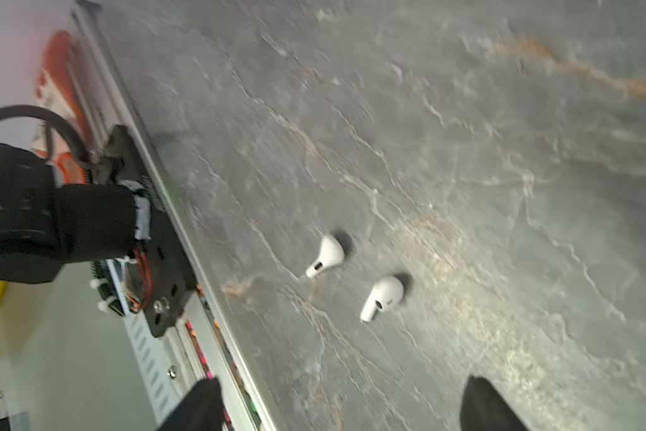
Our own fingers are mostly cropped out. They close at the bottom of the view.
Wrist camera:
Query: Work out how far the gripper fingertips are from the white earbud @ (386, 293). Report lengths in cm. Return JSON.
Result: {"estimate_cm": 11.8}
